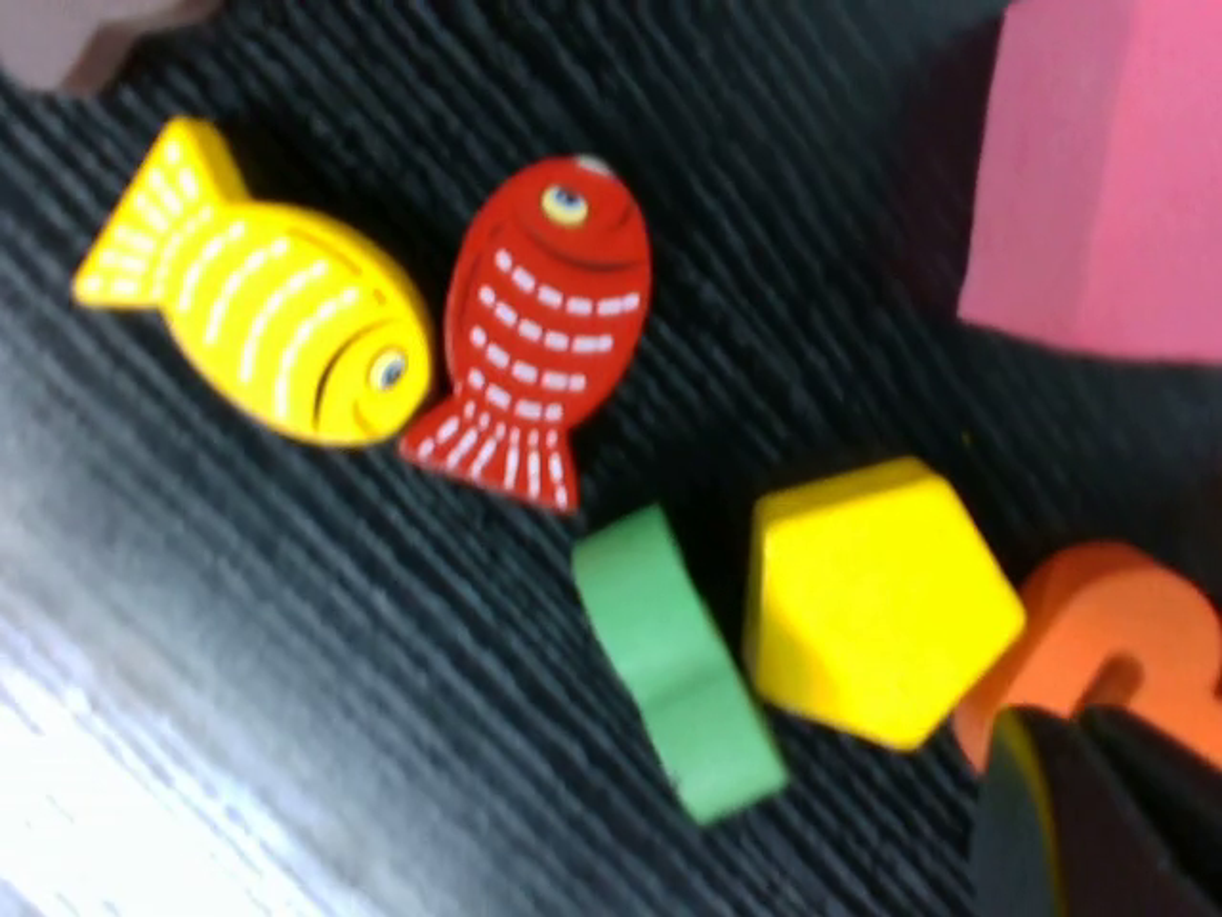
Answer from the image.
length (the red fish at (531, 335)) (cm)	4.1
grip width for the red fish at (531, 335) (cm)	2.3
the yellow fish at (258, 308) actual length (cm)	4.0
gripper opening for the yellow fish at (258, 308) (cm)	2.4
the yellow pentagon at (869, 602) range from camera (cm)	14.3
